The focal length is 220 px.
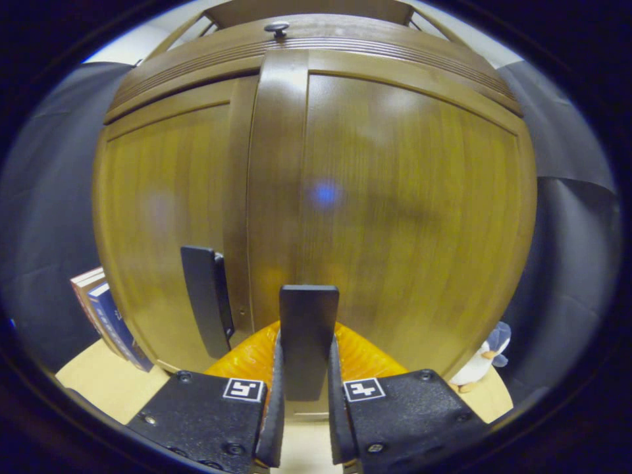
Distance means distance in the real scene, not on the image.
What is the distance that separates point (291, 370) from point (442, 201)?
19.2 centimetres

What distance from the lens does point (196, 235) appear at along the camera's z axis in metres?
0.176

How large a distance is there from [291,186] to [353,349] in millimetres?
135

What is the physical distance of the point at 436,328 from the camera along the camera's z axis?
18.9 centimetres

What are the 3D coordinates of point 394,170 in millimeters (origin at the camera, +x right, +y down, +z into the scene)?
(63, -61, 152)

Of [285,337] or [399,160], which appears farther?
[399,160]

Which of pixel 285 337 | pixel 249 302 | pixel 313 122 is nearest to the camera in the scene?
pixel 285 337

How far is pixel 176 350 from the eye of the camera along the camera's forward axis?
0.230 meters

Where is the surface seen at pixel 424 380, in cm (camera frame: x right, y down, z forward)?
(4.8, 6.9, 6.0)

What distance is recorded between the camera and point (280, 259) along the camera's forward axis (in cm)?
16.8

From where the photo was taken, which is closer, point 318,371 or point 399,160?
point 318,371

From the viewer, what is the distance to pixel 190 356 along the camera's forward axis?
8.96 inches

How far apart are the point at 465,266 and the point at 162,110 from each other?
1.220ft

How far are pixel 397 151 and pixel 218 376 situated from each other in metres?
0.207

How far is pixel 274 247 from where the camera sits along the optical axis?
0.166 m

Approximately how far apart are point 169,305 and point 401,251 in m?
0.271

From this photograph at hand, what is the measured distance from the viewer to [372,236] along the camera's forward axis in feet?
0.544

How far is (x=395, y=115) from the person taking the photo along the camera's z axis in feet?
0.462

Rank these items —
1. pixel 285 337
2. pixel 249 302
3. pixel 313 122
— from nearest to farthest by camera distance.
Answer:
pixel 285 337, pixel 313 122, pixel 249 302

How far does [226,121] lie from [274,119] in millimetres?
48

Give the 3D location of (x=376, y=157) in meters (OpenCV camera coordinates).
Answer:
(0.049, -0.072, 0.151)

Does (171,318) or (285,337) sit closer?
(285,337)

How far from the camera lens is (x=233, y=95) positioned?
0.455 feet
